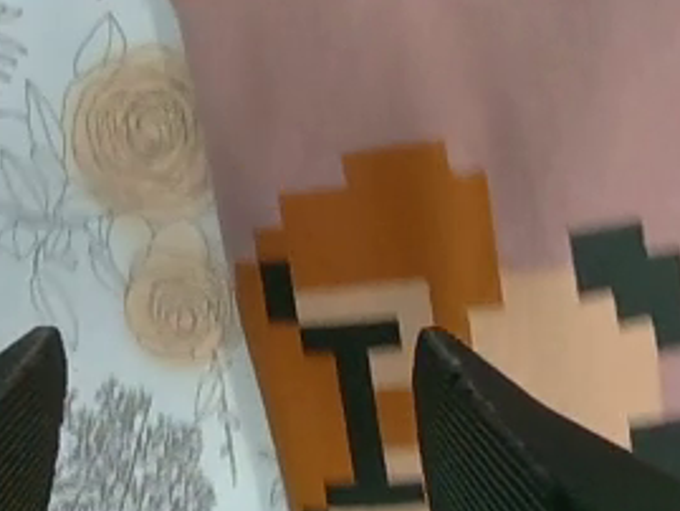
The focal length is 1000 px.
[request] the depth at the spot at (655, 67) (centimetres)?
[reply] 19.2
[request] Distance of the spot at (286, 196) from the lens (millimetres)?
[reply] 207
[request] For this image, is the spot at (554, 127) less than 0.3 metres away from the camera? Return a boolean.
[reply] true
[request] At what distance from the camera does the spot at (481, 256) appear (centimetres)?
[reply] 20.0
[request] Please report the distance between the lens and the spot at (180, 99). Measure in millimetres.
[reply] 224
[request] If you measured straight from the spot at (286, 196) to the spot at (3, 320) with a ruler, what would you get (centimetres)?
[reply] 8.1
